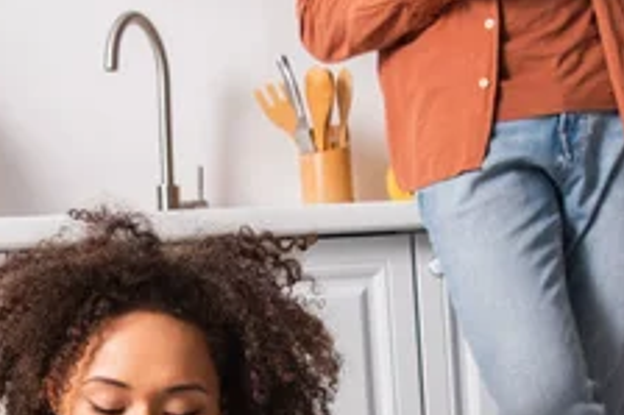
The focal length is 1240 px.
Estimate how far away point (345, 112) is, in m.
2.36
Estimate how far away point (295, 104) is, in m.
2.37
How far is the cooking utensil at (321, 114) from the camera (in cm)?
234.0
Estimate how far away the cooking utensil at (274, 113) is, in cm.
241.2
